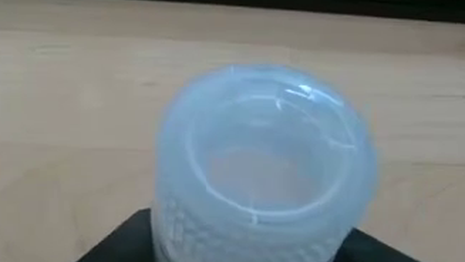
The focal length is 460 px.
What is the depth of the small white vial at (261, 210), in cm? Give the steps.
True size ≈ 3.4 cm
Edge pixels: (154, 201), (358, 219)
Size in pixels = √((358 − 154)² + (219 − 201)²) = 205 px
Depth = focal length × true size ÷ size in pixels = 460 × 3.4 ÷ 205 = 7.6 cm
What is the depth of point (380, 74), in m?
0.163
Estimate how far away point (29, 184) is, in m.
0.128
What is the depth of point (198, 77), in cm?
15.5
